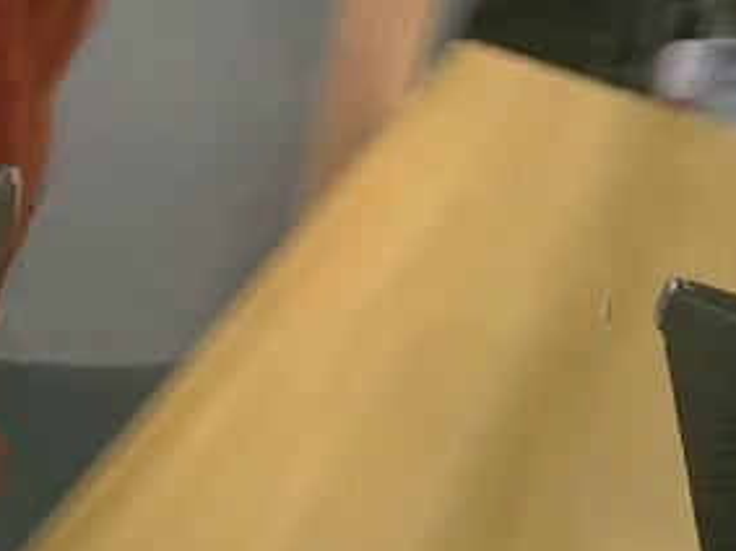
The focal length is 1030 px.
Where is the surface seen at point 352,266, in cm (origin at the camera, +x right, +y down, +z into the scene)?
(-0.8, -0.5, 45.5)

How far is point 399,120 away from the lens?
0.570 m

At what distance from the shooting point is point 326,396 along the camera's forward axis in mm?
391

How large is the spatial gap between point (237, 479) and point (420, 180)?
0.210 meters

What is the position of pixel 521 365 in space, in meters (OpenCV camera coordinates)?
(0.059, 0.034, 0.405)

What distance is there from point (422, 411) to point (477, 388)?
0.081 ft

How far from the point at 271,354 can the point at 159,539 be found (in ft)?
0.313

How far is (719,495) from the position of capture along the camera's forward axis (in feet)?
0.327

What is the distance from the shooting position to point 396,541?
0.337 metres

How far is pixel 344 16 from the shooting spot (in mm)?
528

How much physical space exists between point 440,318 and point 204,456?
0.386 ft

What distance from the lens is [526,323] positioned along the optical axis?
425 millimetres

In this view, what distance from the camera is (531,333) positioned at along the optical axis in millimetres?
419

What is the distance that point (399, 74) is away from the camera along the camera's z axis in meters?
0.546

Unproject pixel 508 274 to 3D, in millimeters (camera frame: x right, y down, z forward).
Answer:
(60, -1, 451)

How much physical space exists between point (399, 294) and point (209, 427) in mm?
107

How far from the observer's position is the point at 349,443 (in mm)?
371
